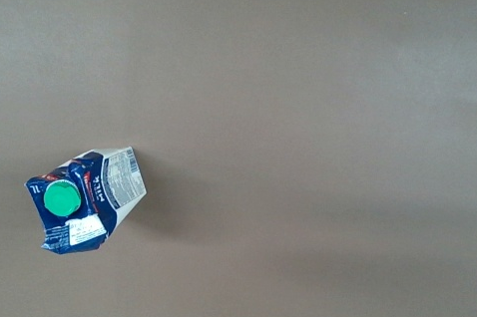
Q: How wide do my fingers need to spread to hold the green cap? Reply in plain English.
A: Maybe 32mm.
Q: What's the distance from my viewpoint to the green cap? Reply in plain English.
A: It's 354mm away.
